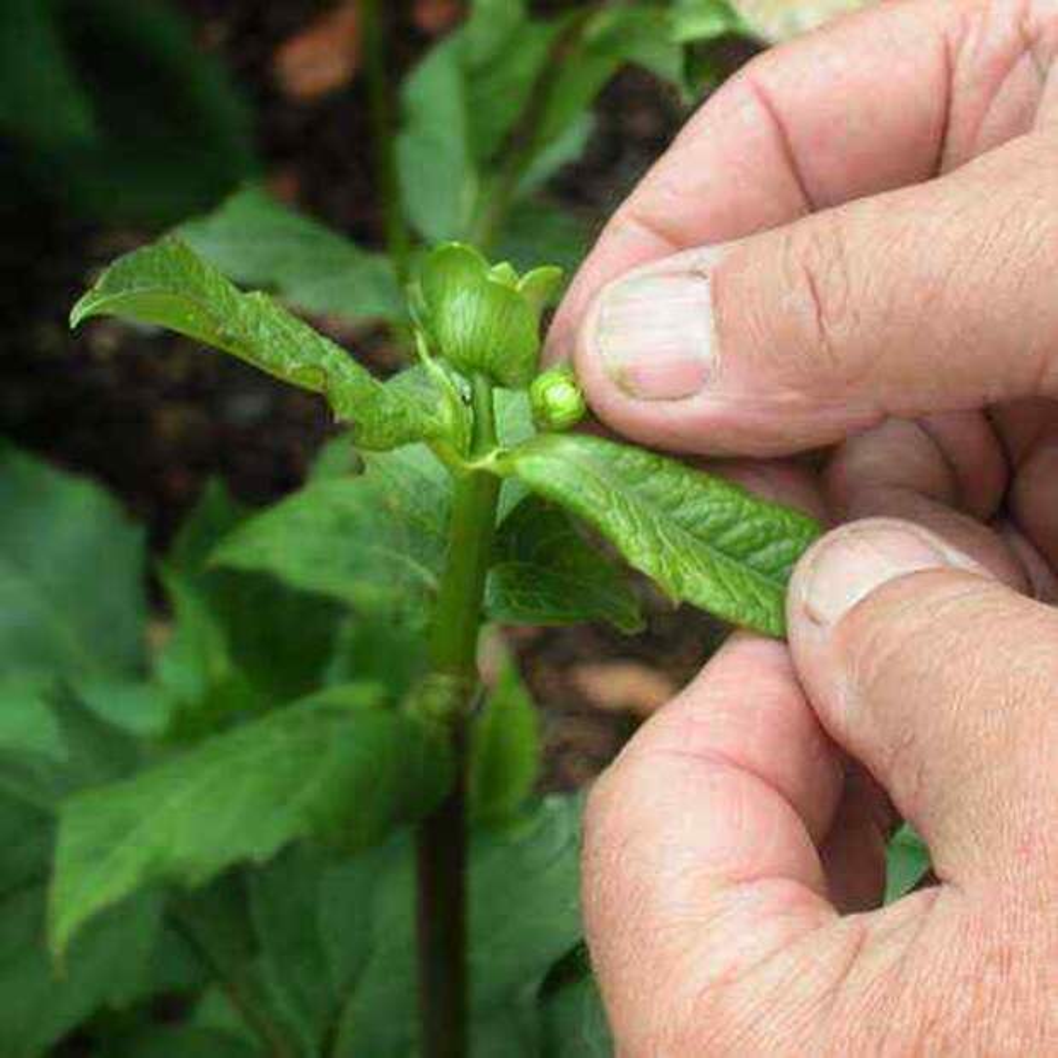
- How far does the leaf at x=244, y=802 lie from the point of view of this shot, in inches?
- about 15.5 in
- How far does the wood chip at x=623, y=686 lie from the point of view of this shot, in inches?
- about 24.9 in
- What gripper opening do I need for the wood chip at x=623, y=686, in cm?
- about 0.9 cm
